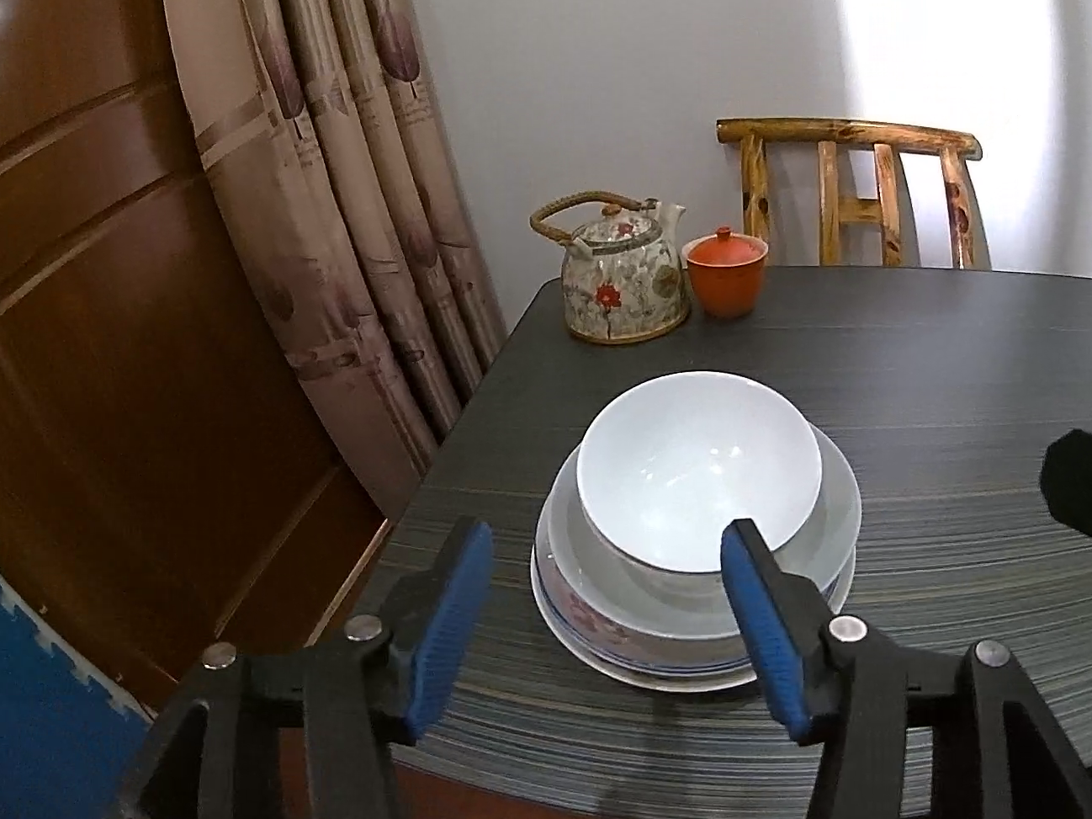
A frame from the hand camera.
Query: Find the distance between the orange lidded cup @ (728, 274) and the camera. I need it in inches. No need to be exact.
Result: 19
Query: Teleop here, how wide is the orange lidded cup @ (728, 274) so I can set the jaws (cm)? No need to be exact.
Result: 8
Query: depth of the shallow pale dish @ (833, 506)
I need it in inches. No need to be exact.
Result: 8
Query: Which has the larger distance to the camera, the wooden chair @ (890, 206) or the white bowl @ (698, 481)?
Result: wooden chair
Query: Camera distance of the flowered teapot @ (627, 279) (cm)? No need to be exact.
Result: 48
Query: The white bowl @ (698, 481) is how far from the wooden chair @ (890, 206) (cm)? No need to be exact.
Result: 62
